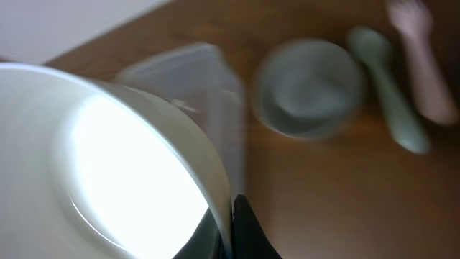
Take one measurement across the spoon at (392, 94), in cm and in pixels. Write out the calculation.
Real size ≈ 16.6 cm
Edge pixels: (361, 27), (420, 153)
Apparent size = sqrt((420 - 361)^2 + (153 - 27)^2) = 139 px
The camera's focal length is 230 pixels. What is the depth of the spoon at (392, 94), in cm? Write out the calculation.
Distance = focal length * real size / apparent size = 230 * 16.6 / 139 = 27.5 cm
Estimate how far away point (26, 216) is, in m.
0.110
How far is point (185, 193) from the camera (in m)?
0.109
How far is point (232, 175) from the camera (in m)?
0.333
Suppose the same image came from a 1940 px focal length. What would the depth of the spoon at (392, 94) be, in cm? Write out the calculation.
Distance = focal length * real size / apparent size = 1940 * 16.6 / 139 = 231.7 cm
